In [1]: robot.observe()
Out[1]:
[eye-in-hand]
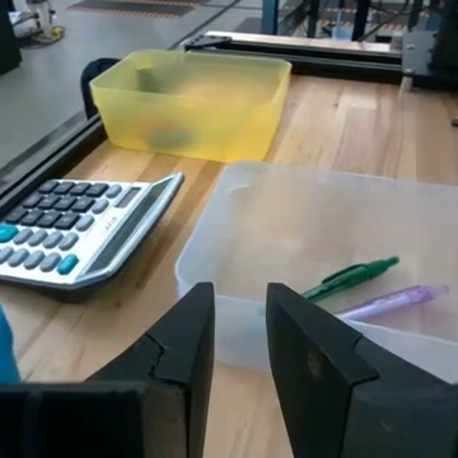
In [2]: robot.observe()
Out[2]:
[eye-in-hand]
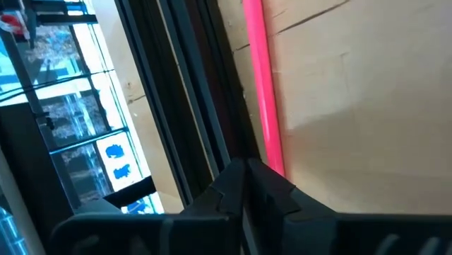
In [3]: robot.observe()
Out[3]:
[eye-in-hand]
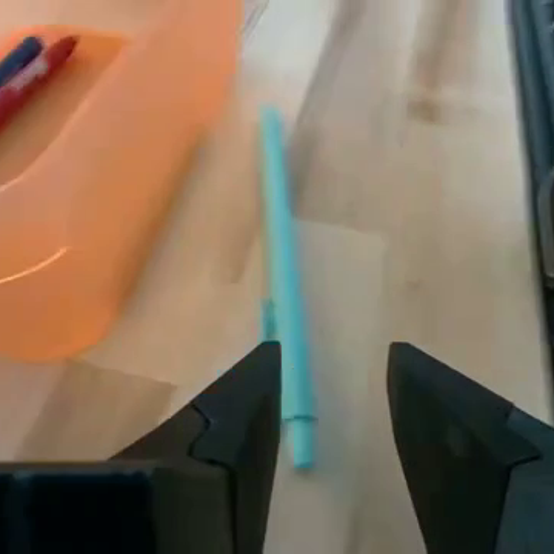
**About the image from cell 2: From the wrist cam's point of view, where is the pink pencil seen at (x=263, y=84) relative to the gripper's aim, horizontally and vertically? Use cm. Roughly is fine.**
0 cm right, then 4 cm up

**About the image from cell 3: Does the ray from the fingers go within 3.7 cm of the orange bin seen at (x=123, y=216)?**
no

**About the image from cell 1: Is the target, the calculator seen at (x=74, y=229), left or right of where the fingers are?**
left

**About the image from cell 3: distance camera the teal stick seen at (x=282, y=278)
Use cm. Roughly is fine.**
16 cm

